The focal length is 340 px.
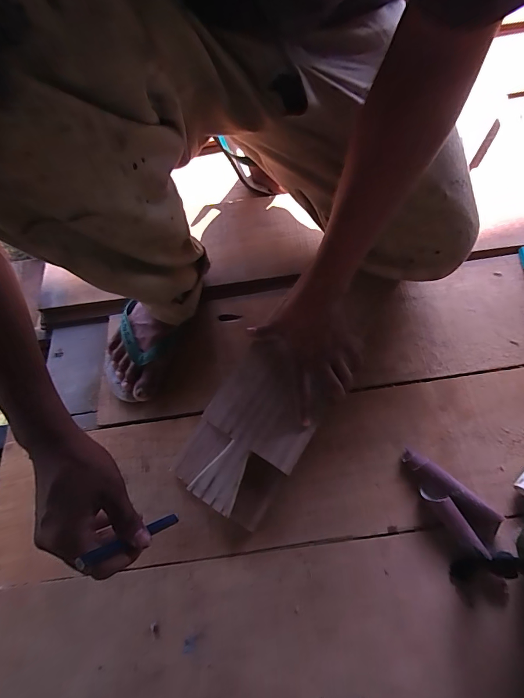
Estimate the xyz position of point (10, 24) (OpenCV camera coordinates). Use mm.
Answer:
(-97, -124, 131)

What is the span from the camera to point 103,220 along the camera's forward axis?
237 millimetres

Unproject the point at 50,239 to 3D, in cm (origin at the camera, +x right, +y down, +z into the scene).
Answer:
(-14.1, -7.3, 22.8)

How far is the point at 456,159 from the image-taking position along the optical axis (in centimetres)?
41.0

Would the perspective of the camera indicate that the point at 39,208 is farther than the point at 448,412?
No

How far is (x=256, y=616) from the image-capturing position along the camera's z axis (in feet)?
1.341

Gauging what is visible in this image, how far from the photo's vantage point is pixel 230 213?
0.637 metres

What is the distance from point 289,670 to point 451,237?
54.7 centimetres

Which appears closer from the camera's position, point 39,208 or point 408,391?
point 39,208

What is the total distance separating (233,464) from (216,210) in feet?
1.493

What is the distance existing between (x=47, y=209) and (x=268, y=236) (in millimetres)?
455

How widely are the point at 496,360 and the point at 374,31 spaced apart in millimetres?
454

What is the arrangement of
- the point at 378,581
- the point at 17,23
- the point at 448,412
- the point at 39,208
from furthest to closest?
the point at 448,412 → the point at 378,581 → the point at 39,208 → the point at 17,23

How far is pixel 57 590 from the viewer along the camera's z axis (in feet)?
1.374

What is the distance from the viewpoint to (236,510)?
0.433 m

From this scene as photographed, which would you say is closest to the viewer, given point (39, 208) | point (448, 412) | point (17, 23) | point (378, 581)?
point (17, 23)

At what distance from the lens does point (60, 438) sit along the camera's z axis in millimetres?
304

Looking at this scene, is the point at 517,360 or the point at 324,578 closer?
the point at 324,578

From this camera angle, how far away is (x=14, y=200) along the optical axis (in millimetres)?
188

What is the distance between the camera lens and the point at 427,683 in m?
0.374

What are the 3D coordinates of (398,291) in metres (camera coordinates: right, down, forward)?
(0.224, -0.094, 0.560)

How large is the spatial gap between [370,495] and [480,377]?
242 mm

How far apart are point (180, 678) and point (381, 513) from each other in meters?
0.300
